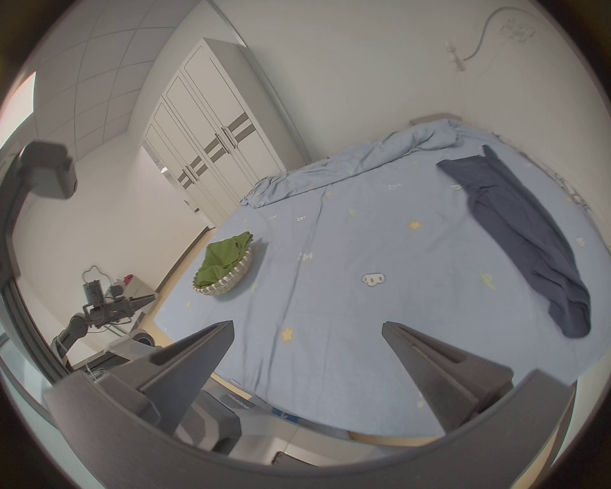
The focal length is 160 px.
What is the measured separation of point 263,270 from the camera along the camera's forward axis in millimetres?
560

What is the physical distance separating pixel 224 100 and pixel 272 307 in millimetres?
1677

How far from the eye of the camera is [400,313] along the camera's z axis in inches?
10.45

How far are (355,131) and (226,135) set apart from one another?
50.78 inches

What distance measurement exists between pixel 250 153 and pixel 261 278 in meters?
1.36

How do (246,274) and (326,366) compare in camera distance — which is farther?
(246,274)

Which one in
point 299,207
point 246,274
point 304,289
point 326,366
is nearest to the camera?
point 326,366

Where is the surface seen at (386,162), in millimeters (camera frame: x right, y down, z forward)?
(418, -416, 732)

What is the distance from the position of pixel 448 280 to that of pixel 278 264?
1.541 ft

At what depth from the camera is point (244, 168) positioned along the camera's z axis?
153.6 cm

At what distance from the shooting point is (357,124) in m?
1.39

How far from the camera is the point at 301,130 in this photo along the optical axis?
157.6cm

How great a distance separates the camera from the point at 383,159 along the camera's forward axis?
724 mm

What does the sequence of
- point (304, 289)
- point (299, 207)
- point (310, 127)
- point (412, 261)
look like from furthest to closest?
1. point (310, 127)
2. point (299, 207)
3. point (304, 289)
4. point (412, 261)

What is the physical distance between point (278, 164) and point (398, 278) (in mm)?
1444

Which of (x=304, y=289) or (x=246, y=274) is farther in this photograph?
(x=246, y=274)

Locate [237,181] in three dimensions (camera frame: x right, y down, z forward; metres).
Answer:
(-0.746, -0.702, 1.677)

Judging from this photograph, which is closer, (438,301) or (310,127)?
(438,301)

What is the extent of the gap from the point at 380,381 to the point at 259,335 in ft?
0.95

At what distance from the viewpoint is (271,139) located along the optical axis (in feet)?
4.26

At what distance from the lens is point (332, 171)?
862mm

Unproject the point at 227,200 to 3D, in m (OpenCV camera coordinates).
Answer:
(-0.980, -0.558, 1.934)

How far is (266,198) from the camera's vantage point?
1.08 metres
